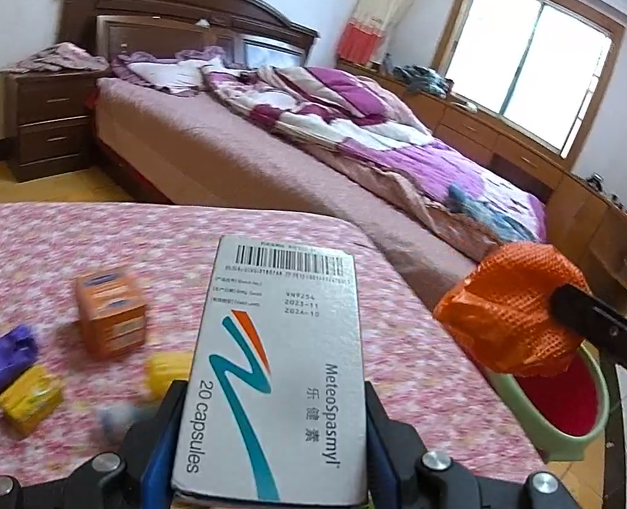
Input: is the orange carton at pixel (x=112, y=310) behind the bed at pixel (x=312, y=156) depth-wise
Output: no
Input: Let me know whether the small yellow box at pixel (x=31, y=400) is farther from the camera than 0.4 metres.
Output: no
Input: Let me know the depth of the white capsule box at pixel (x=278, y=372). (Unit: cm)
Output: around 10.2 centimetres
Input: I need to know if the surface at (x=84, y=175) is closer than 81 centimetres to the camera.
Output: no
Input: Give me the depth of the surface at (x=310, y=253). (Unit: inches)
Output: around 5.3 inches
